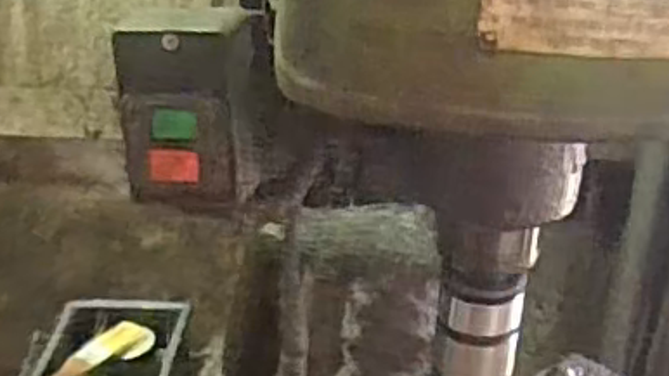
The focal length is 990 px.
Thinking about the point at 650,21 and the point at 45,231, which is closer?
the point at 650,21

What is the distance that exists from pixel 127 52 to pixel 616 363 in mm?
1156

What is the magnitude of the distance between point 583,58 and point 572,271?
4.165 feet

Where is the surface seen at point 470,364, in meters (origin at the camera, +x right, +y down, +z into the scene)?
(0.072, 0.093, 0.517)

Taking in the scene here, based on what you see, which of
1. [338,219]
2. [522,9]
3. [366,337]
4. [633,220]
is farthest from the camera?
[633,220]

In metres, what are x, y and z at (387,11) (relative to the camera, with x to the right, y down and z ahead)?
(0.019, -0.063, 0.353)

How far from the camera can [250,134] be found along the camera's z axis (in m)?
0.51

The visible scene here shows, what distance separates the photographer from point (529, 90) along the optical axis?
35.4 centimetres

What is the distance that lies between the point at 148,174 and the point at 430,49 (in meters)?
0.18

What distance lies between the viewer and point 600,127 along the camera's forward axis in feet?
1.20

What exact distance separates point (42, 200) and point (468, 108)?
4.081 feet

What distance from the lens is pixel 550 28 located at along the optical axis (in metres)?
0.34

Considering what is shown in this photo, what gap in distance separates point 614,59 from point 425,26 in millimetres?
69

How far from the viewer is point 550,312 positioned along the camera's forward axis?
1.61 m

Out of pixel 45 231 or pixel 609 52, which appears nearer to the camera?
pixel 609 52

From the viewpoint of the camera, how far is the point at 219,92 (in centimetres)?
46.8

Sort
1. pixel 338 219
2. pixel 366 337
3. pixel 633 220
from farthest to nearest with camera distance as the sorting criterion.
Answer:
pixel 633 220, pixel 366 337, pixel 338 219

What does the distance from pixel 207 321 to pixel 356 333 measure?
2.552ft

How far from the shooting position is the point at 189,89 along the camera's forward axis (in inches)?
18.30

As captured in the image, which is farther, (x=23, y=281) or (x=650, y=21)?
(x=23, y=281)

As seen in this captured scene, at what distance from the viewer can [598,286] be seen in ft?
5.04

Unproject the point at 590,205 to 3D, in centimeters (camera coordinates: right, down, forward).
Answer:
(39.7, 2.7, 150.9)

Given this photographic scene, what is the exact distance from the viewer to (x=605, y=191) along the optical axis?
4.853 feet
